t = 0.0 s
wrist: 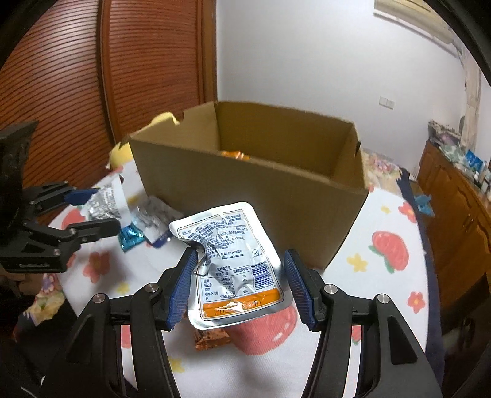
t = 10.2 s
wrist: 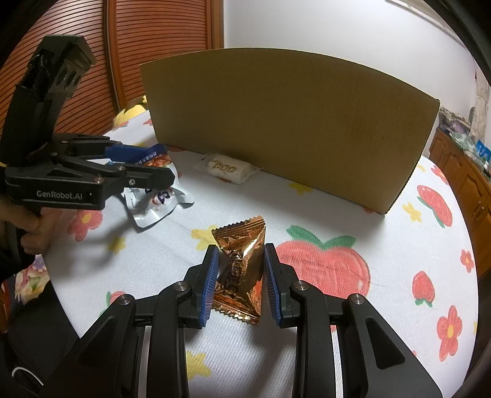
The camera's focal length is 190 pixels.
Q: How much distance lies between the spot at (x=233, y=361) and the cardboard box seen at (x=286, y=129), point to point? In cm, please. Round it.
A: approximately 17 cm
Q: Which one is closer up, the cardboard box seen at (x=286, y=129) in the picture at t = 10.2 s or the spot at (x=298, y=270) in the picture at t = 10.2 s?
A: the spot at (x=298, y=270) in the picture at t = 10.2 s
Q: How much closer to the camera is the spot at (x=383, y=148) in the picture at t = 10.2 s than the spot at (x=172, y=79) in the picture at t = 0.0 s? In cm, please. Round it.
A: 78 cm
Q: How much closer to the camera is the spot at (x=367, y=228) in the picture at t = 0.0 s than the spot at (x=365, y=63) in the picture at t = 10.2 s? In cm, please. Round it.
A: 87 cm
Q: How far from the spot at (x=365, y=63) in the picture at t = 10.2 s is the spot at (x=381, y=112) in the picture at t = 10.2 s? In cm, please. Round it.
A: approximately 196 cm
